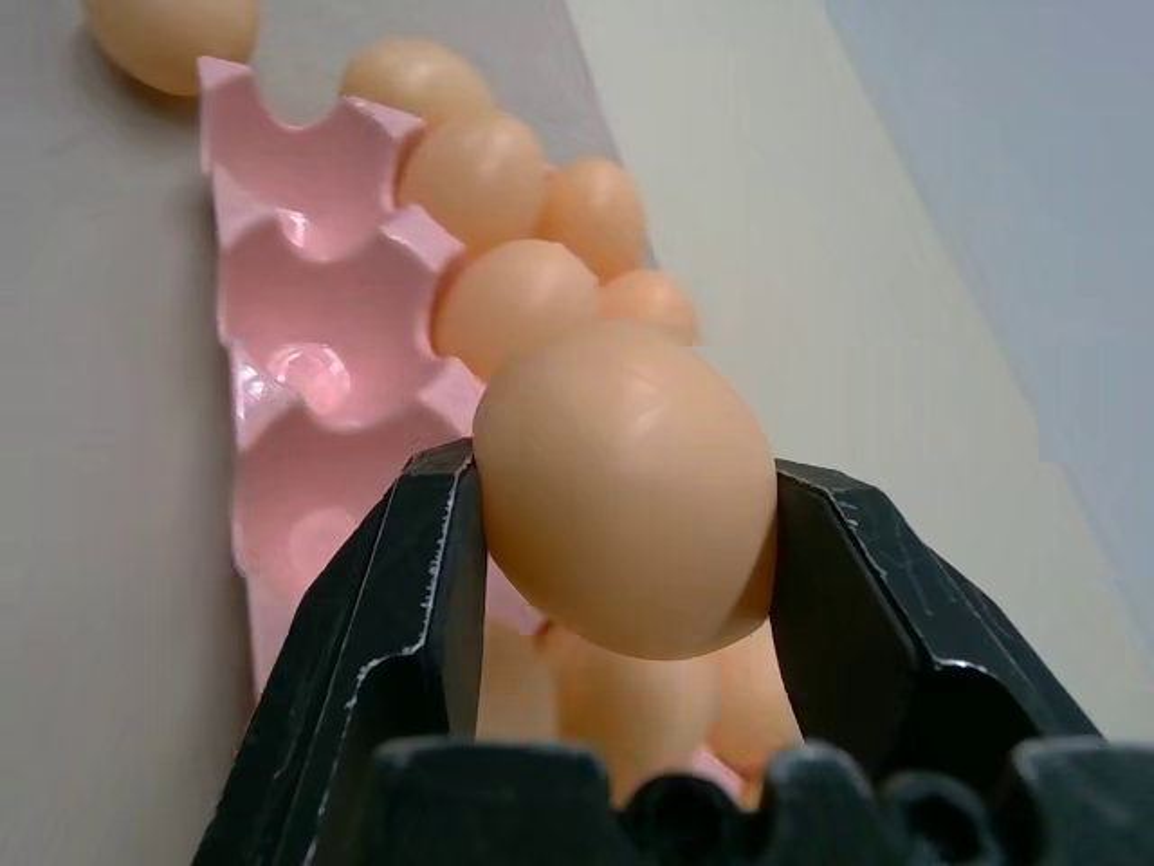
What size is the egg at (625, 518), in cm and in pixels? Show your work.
Physical size ≈ 4.1 cm
Endpoints: (625, 323), (625, 654)
Size in the image = 654 − 323 = 331 px
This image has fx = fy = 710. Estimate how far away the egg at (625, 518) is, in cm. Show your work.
Distance = focal length × physical size ÷ size in the image = 710 × 4.1 ÷ 331 = 8.8 cm
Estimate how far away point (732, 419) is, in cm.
8.8
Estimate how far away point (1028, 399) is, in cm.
51.0
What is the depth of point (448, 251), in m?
0.17
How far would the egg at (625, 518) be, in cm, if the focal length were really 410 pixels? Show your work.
Distance = focal length × physical size ÷ size in the image = 410 × 4.1 ÷ 331 = 5.1 cm
